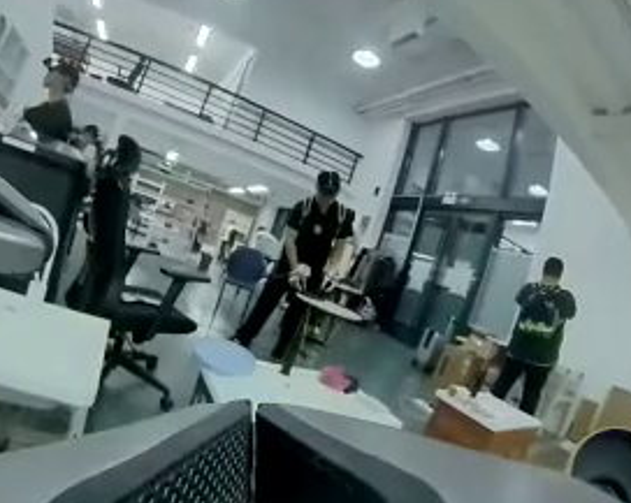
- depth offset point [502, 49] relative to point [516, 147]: -3.8 m
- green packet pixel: can't see any green packet
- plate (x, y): [223, 360]
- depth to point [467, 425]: 1.7 m
